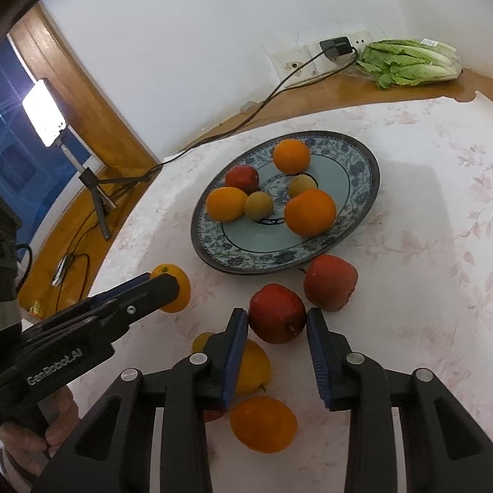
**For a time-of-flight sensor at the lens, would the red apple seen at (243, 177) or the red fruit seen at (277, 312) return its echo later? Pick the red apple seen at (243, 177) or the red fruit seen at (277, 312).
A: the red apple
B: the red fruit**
A

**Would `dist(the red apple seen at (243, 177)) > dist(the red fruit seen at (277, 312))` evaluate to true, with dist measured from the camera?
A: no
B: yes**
B

